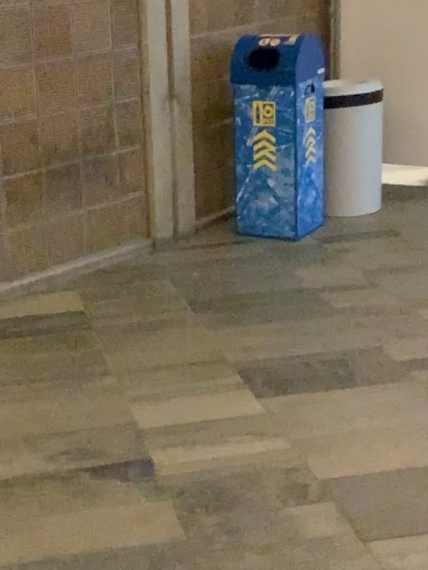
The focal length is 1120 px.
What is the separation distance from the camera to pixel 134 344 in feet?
14.8

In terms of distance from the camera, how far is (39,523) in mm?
3194

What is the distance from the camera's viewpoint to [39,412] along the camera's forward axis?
390cm

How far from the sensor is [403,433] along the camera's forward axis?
12.1 feet

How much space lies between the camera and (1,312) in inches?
191
